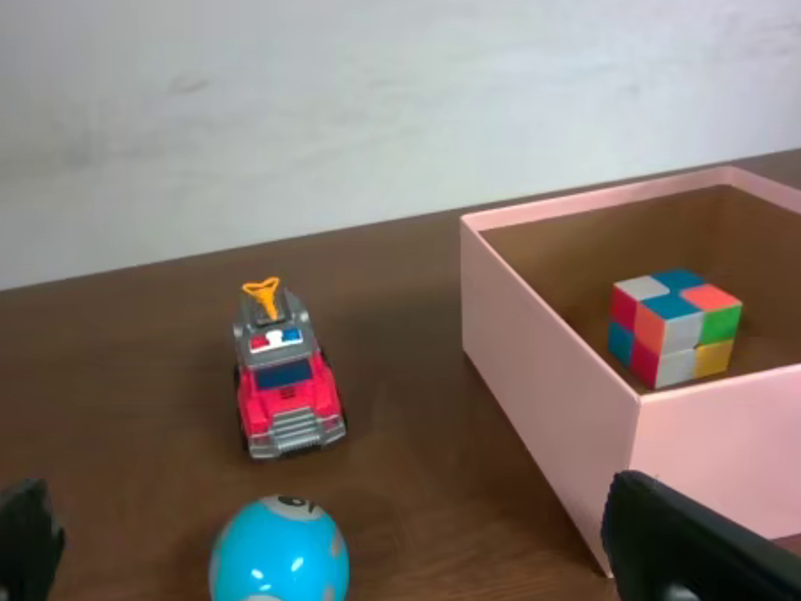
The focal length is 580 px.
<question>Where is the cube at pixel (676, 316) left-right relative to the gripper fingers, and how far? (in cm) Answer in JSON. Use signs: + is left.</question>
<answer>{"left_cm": -19.6}</answer>
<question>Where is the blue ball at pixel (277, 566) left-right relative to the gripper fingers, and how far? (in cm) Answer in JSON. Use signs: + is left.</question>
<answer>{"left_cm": 2.2}</answer>
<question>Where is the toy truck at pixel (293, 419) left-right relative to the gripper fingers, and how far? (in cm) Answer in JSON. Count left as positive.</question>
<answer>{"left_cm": 2.4}</answer>
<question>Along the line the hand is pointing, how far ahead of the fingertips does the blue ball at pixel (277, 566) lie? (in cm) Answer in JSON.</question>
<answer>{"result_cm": 8.6}</answer>
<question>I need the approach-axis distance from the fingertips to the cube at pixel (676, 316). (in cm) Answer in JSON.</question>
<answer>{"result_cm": 22.2}</answer>
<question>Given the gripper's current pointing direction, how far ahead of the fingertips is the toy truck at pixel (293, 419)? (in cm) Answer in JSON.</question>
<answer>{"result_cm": 19.4}</answer>
